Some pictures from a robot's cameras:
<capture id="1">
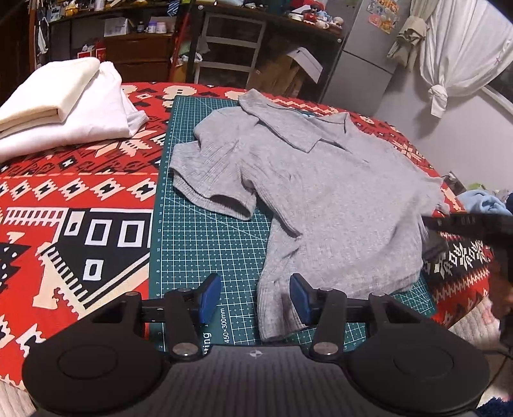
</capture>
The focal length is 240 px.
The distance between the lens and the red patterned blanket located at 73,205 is 190 mm.
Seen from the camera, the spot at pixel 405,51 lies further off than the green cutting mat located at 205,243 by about 905 mm.
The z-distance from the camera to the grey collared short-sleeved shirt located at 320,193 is 288 mm.
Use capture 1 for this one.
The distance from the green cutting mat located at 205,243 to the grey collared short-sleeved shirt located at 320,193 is 160 mm.
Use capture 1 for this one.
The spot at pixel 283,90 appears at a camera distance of 1523 mm.
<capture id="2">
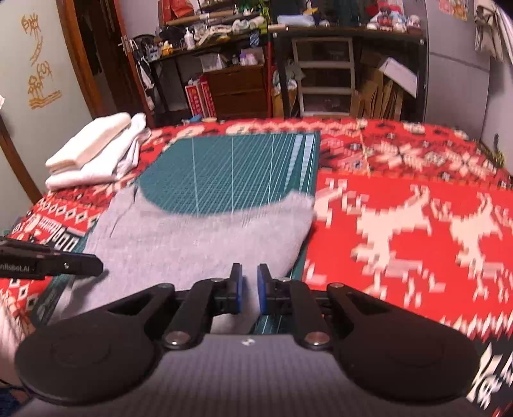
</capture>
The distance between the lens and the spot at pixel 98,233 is 254 mm.
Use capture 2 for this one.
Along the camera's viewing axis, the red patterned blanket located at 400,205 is 231 mm out.
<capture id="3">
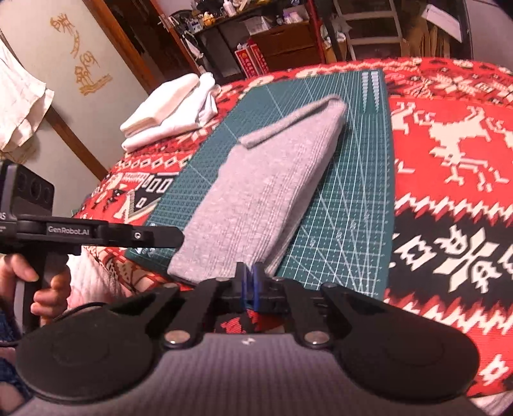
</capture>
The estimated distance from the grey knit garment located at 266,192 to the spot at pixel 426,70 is 416 mm.
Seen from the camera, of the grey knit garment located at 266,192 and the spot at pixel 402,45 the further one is the spot at pixel 402,45.
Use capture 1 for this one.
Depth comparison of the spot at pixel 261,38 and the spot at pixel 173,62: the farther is the spot at pixel 261,38.
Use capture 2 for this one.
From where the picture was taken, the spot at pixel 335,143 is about 362 mm away.
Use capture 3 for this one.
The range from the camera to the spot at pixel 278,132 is 249 mm.
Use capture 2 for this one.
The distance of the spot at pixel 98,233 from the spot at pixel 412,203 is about 380 mm.
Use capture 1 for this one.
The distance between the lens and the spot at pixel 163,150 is 274 mm.
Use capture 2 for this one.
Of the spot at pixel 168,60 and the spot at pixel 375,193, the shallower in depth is the spot at pixel 375,193.
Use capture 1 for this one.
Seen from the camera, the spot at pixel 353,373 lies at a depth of 48 mm.
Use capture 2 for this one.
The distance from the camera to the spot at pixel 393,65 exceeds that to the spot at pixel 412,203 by 826 mm.
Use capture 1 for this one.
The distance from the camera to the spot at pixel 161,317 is 87 mm.
